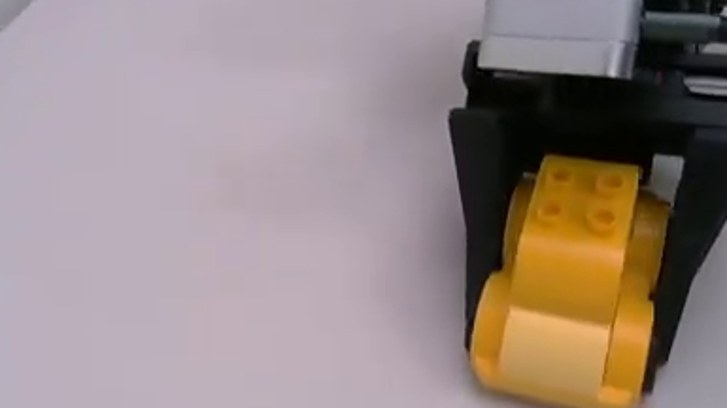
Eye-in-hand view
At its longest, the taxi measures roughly 8.4 centimetres.
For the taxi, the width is 5.2 centimetres.
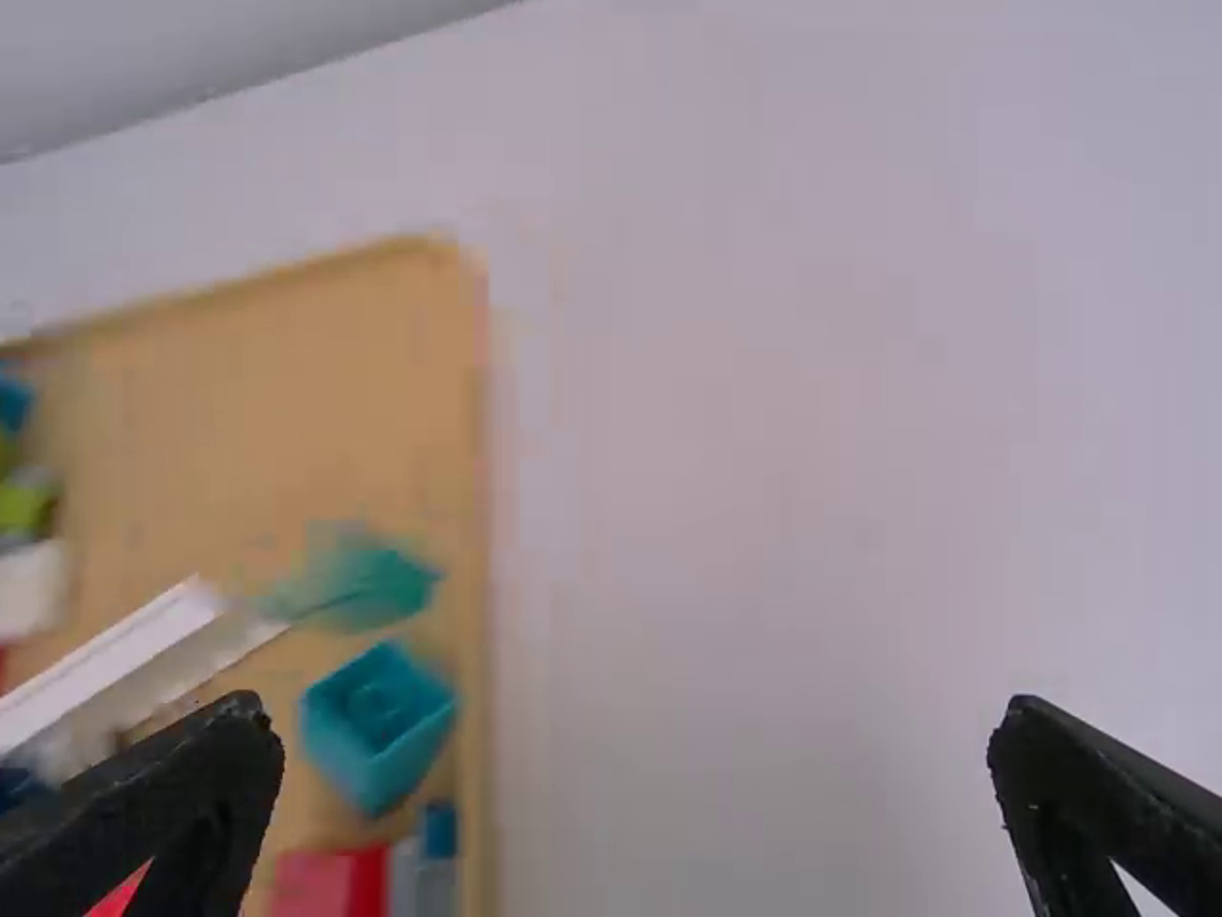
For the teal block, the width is 4.1 centimetres.
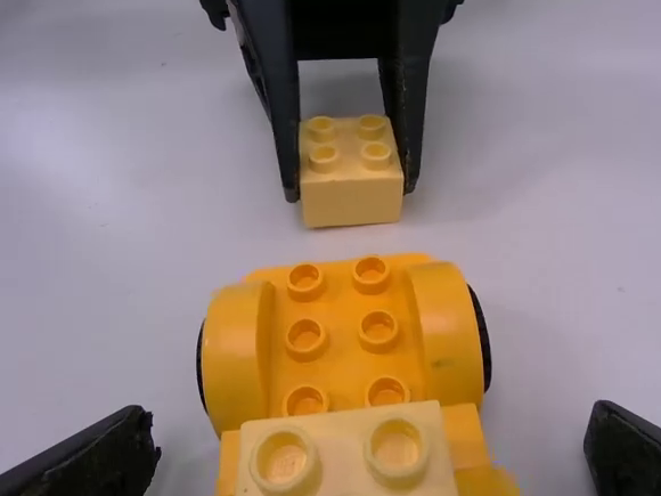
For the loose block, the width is 3.1 centimetres.
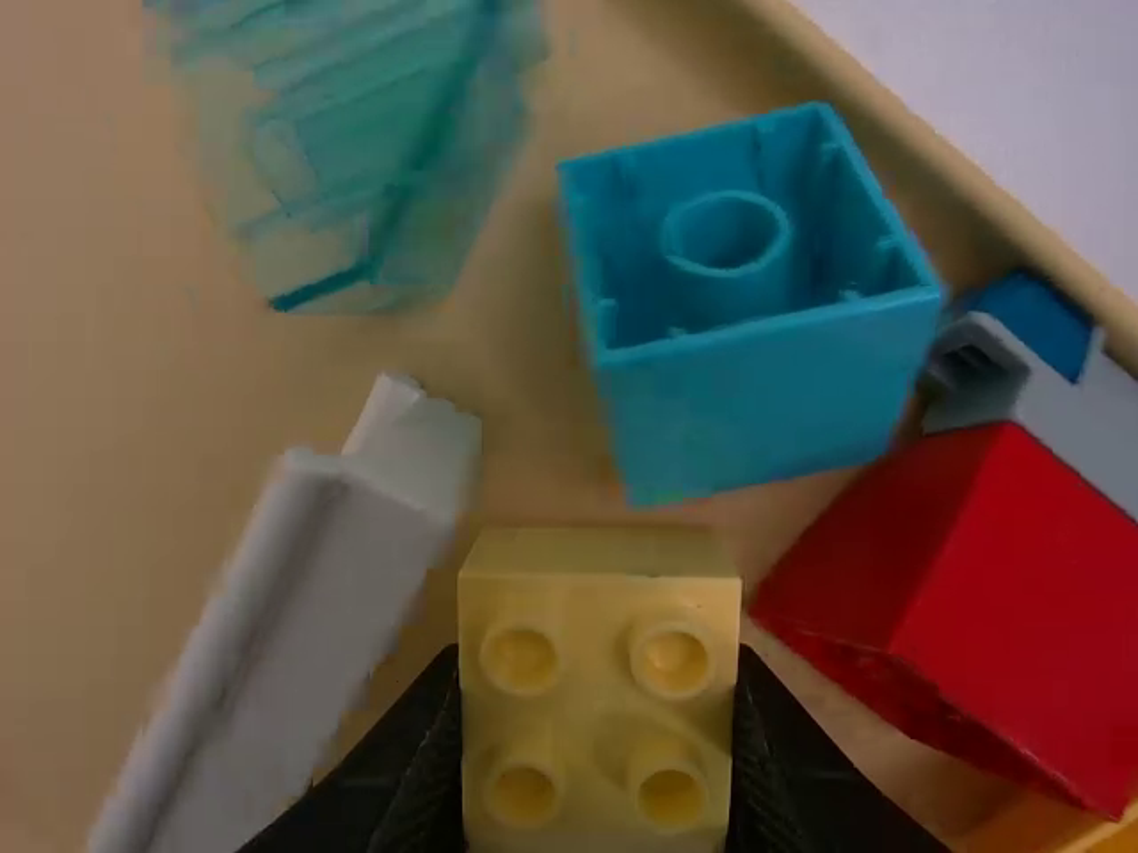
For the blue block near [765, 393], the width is 3.3 centimetres.
